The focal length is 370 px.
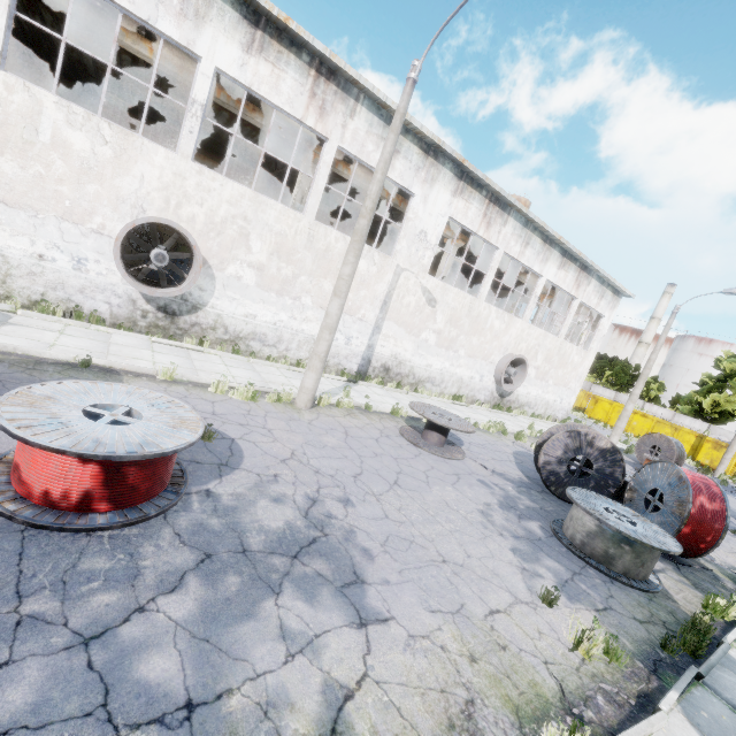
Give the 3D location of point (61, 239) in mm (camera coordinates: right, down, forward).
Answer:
(-8198, -3430, 9844)

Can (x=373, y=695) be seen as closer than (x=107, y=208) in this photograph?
Yes

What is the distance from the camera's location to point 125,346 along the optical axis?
984cm

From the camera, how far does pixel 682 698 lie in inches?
175

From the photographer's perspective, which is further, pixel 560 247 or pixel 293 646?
pixel 560 247

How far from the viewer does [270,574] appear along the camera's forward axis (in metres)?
4.11

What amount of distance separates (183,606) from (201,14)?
13.6 metres

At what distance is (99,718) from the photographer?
8.02ft

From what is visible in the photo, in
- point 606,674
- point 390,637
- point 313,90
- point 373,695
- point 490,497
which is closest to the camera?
point 373,695

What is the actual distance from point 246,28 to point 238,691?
14521 mm

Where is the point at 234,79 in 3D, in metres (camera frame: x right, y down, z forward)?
(-3.92, -8.43, 10.77)

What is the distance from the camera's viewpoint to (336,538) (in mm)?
5109

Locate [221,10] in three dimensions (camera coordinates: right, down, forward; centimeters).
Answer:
(-400, -974, 1004)

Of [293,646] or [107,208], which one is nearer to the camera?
[293,646]

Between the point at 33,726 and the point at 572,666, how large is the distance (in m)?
5.10

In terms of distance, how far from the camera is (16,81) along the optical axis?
8586mm

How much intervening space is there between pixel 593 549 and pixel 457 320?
41.0ft

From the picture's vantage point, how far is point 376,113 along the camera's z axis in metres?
13.0

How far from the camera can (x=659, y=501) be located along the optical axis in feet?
29.5

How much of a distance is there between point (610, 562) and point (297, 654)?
6445 mm

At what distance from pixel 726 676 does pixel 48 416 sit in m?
9.33

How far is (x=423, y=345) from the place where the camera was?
17.6 m

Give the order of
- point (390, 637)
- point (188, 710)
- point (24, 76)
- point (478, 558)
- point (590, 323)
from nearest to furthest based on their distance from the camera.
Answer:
point (188, 710), point (390, 637), point (478, 558), point (24, 76), point (590, 323)
